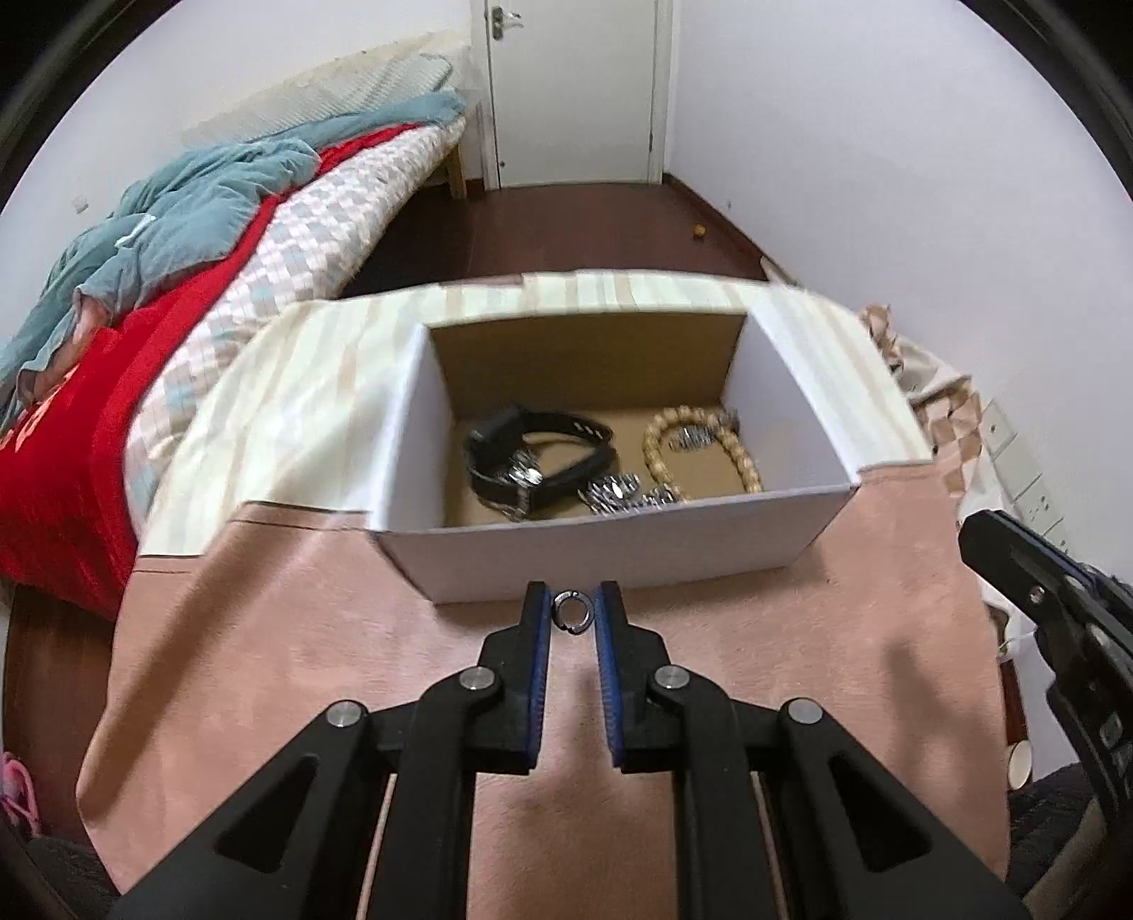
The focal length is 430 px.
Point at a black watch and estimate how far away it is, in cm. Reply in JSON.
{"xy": [509, 483], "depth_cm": 20.2}
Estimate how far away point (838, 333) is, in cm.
30.4
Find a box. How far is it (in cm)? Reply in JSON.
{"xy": [615, 369], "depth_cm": 23.4}
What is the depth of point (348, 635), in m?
0.177
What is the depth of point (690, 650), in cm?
17.5
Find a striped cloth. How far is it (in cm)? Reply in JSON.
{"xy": [289, 429], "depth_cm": 25.0}
